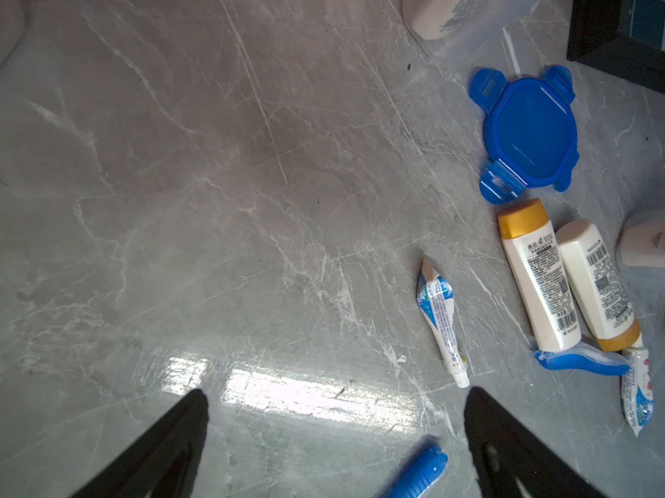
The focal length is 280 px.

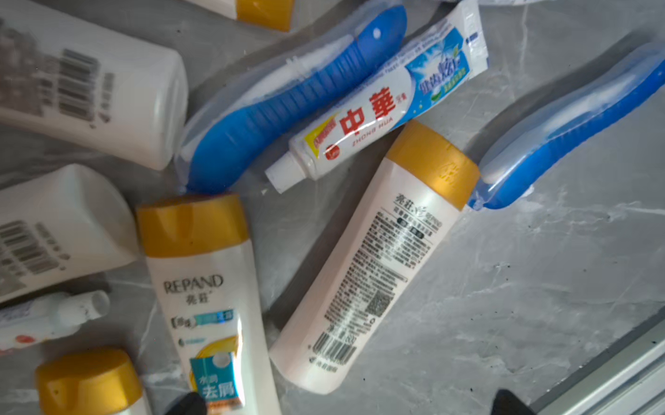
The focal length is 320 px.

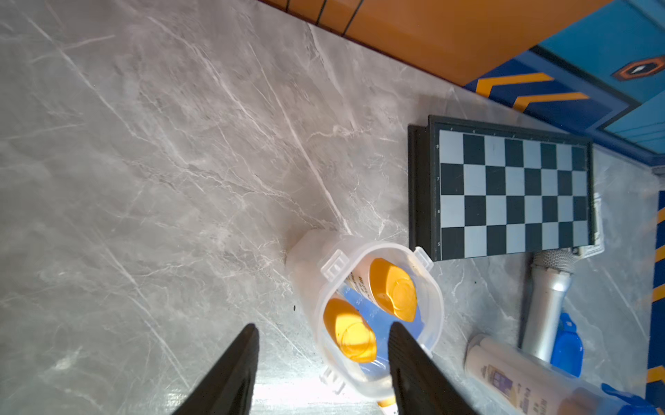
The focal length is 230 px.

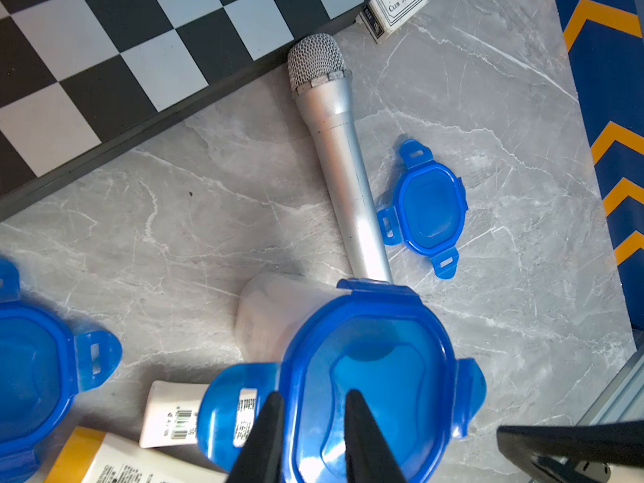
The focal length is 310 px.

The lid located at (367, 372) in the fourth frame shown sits 0.124 m from the camera.
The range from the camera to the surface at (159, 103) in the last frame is 0.185 m.
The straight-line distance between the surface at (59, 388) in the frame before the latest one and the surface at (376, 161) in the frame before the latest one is 0.356 m.
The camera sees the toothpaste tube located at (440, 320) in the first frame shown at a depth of 0.213 m.
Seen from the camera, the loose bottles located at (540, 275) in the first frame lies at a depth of 0.223 m.
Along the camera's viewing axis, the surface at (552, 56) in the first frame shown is 0.242 m out.
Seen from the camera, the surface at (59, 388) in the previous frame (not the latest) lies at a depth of 0.193 m.
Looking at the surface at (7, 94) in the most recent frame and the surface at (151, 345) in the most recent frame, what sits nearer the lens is the surface at (7, 94) in the most recent frame.
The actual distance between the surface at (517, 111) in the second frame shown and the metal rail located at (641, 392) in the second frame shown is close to 0.212 m.
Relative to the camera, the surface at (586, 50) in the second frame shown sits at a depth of 0.145 m.
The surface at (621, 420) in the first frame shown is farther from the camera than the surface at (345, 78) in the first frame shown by 0.085 m.
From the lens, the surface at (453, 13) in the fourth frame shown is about 0.330 m away.
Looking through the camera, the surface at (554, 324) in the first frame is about 0.228 m away.
